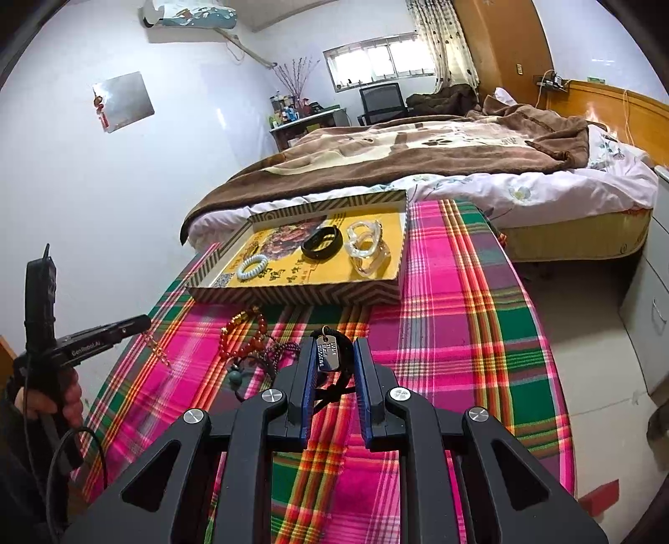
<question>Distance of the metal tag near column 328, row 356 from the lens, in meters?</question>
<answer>Roughly 0.116 meters from the viewpoint.</answer>
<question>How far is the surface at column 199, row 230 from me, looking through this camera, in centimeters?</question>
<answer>Roughly 87.1 centimeters from the viewpoint.</answer>
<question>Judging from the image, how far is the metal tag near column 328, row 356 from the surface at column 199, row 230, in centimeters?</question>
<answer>Somewhere around 93.4 centimeters.</answer>
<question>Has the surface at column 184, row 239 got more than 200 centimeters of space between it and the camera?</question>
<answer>No</answer>
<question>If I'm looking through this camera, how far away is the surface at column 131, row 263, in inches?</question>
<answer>I'd say 44.4 inches.</answer>
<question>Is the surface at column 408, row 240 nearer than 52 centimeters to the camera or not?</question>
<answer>Yes</answer>
